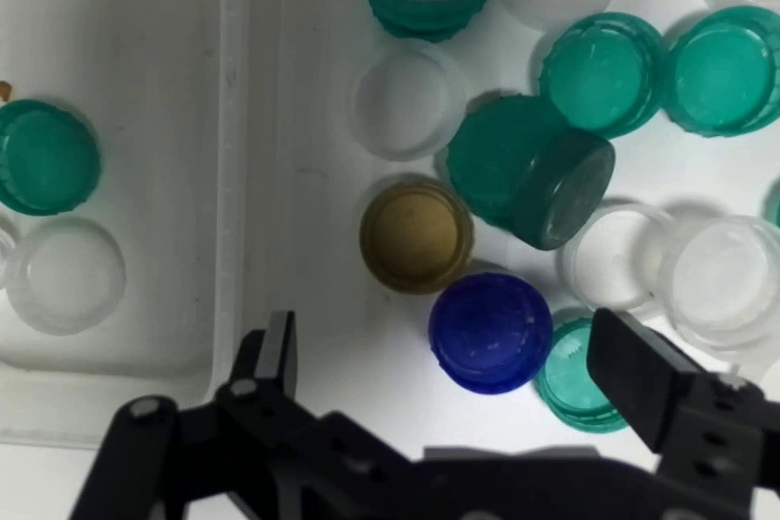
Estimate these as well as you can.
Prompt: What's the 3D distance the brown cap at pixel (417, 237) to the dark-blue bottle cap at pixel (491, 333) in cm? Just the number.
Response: 4.3

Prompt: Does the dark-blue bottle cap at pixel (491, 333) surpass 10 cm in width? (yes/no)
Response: no

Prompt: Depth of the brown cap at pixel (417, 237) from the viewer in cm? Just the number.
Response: 20.7

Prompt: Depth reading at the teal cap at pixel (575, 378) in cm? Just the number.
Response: 21.0

